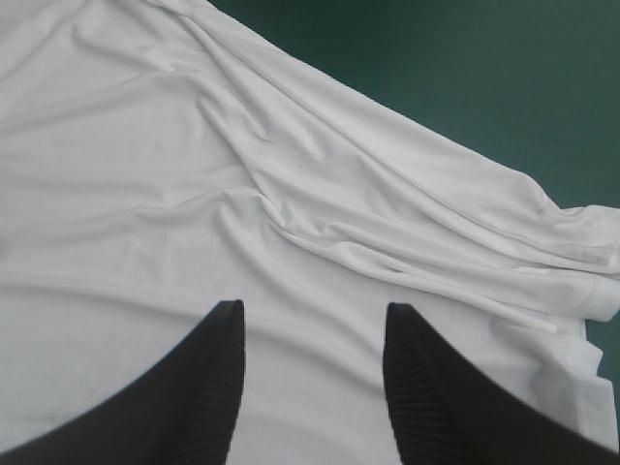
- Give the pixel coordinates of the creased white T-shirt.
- (145, 194)
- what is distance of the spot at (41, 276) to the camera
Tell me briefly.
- Approximately 373 mm.
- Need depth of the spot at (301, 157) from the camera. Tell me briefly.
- About 401 mm from the camera.
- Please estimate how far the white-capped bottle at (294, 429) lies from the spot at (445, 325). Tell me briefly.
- I can't answer that: there isn't a white-capped bottle in the photo.
